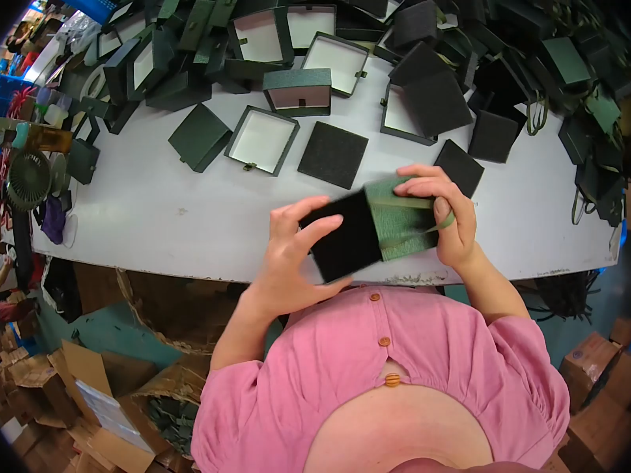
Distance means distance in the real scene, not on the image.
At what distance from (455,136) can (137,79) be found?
55.0cm

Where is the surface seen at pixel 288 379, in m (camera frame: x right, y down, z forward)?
(-0.028, 0.143, 0.211)

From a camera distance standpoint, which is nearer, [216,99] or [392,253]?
[392,253]

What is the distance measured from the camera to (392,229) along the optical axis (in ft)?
0.88

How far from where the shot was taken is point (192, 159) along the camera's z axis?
13.48 inches

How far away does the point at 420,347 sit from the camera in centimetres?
21.3

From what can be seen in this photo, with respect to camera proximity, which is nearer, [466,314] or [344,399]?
[344,399]

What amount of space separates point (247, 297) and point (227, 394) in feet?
0.41

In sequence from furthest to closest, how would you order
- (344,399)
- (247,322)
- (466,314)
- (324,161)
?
(324,161) → (247,322) → (466,314) → (344,399)

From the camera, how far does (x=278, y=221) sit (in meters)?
0.27

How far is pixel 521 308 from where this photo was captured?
0.26 metres

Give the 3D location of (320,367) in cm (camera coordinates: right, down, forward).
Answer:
(0.4, 12.8, 21.2)

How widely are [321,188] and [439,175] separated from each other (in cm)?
17.3

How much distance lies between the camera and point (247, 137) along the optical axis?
1.164 ft

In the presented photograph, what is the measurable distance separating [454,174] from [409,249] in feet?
0.57

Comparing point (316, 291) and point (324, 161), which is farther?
point (324, 161)

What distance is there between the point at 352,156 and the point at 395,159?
7.0 centimetres

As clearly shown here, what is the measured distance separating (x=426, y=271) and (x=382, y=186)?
186 mm

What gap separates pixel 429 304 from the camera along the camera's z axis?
0.26 m

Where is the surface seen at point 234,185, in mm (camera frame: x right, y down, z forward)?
(-130, -81, 367)

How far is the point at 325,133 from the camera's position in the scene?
33.9 centimetres

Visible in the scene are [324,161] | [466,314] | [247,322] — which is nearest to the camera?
[466,314]

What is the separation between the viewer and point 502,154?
31.1cm
